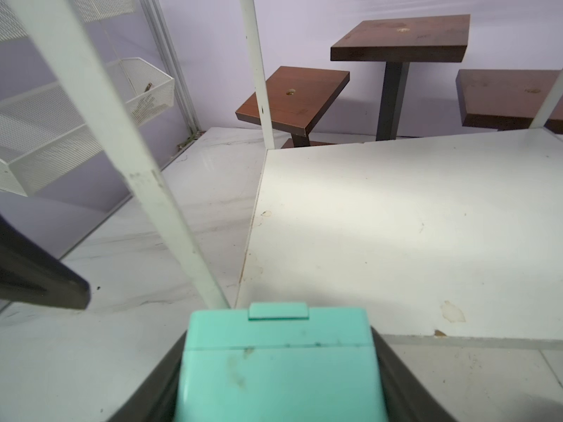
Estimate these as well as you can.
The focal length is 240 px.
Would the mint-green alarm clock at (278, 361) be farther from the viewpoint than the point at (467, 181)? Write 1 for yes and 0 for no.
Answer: 0
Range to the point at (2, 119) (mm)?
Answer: About 372 mm
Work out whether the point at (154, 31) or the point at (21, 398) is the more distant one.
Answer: The point at (154, 31)
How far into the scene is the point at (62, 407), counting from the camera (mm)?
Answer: About 272 mm
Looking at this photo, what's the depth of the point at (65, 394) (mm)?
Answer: About 281 mm
